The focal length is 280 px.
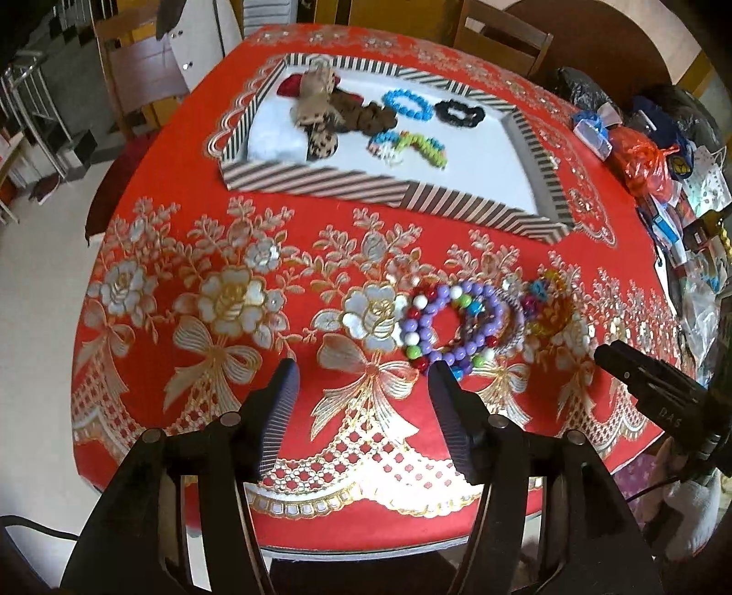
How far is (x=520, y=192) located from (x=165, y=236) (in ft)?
1.17

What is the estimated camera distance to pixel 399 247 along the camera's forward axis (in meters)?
0.21

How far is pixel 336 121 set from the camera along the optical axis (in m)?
0.19

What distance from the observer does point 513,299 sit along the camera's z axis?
21.1 centimetres

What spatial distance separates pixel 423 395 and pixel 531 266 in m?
0.17

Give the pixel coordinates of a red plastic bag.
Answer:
(645, 160)

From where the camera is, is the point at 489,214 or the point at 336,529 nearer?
the point at 336,529

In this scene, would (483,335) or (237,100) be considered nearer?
(483,335)

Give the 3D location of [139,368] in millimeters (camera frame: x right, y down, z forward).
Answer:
(-158, 49, 149)

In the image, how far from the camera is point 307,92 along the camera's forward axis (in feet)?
0.73

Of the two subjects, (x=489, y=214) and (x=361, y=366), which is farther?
(x=489, y=214)

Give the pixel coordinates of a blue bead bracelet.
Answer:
(406, 104)

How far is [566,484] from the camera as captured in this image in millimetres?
47

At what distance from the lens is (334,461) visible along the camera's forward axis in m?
0.16

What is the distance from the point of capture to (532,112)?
384mm

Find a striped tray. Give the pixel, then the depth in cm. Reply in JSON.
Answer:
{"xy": [320, 181], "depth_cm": 19.7}

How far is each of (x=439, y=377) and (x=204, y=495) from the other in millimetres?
91

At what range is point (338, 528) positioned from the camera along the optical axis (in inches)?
5.48

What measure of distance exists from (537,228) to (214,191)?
293 millimetres

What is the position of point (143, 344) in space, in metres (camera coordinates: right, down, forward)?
(-0.157, 0.032, 0.155)

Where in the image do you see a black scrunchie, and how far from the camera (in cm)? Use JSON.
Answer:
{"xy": [459, 109], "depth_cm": 29.8}
